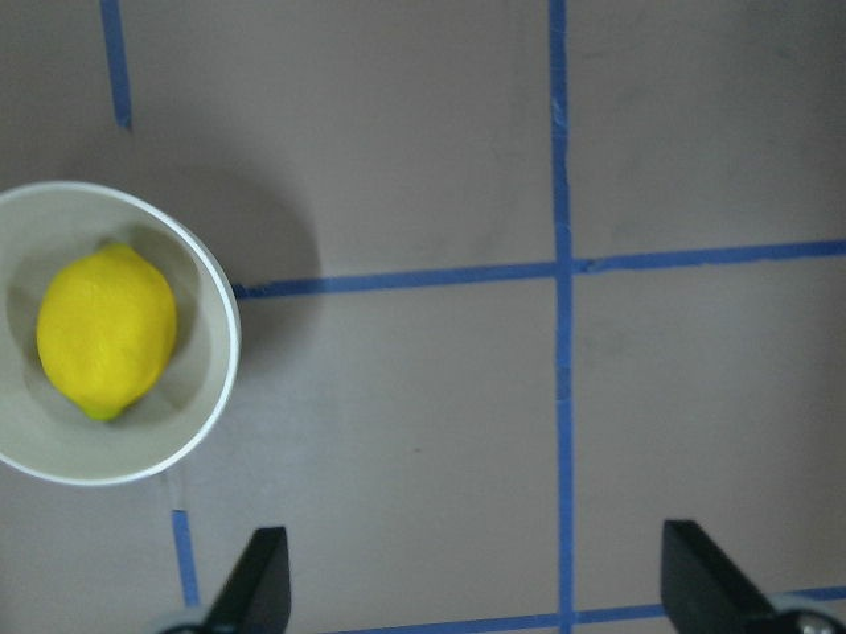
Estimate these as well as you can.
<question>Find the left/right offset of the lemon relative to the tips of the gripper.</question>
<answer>6.7 inches to the left.</answer>
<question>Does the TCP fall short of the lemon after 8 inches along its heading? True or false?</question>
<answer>False.</answer>
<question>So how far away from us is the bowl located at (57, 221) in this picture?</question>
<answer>12.6 inches.</answer>
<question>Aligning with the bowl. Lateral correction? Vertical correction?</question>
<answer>8.1 inches to the left, 3.5 inches up.</answer>
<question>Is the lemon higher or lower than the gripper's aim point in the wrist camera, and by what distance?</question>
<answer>1.6 inches up.</answer>
